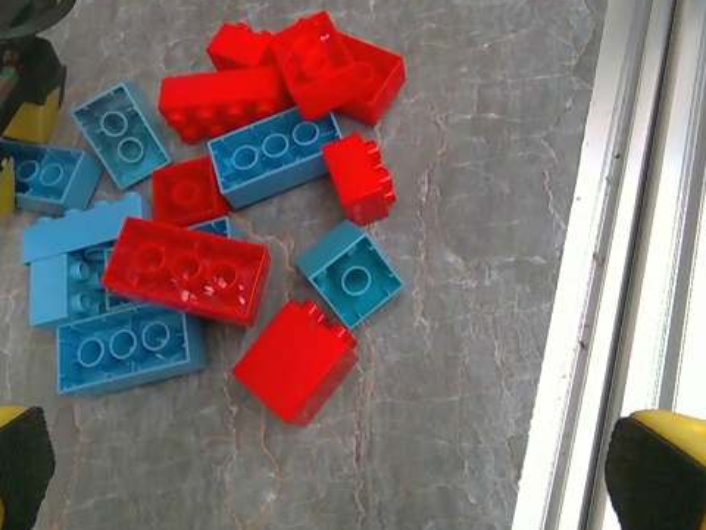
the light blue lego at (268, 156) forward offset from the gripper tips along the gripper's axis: 196 mm
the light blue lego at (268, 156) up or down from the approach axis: Down
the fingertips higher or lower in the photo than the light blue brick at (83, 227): Lower
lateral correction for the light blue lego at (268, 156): Left
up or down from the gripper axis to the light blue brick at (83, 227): Down
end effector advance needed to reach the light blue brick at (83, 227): 176 mm
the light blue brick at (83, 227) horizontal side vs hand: Left
